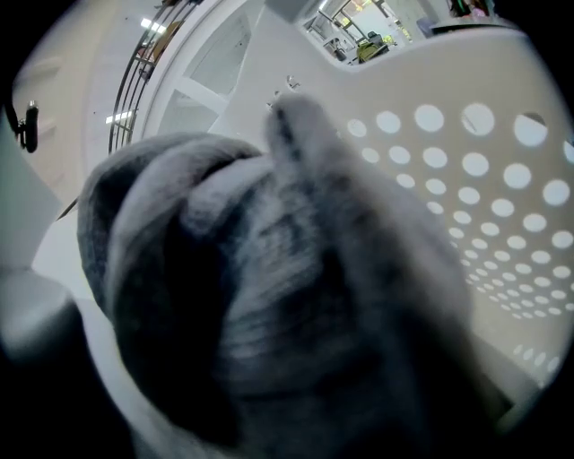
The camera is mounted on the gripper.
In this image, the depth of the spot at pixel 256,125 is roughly one hundred eighty-eight centimetres.
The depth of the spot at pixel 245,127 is one hundred eighty-five centimetres.
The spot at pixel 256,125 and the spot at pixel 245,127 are nineteen centimetres apart.
